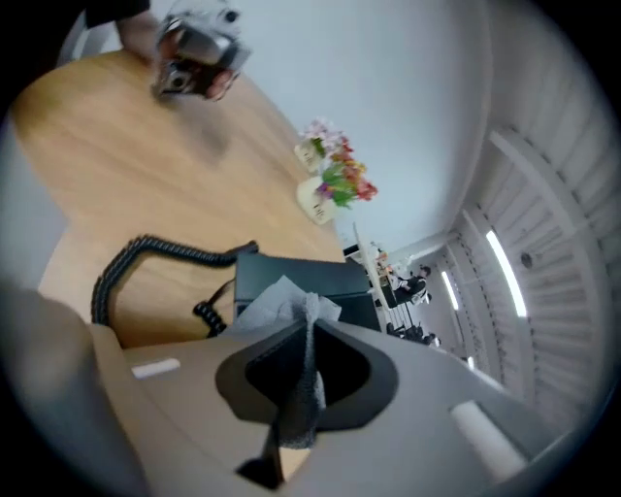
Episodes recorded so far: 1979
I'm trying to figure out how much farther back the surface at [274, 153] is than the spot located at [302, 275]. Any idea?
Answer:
0.7 ft
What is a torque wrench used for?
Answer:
It tightens bolts or nuts to a set torque.
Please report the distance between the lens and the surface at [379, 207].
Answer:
6.4 ft
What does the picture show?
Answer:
It shows a wooden table with flowers, a coiled black cord and a grey cloth in a large, brightly lit room.
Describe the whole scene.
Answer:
A fisheye view shows a light wooden table with potted flowers, a black coiled cord and a dark boxy object. A hand holds a silver and dark camera-like object over the table, and a grey cloth is in the foreground. Behind the table is a large room with people and long ceiling lights.
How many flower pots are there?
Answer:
Two flower pots
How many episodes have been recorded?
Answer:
1979 episodes
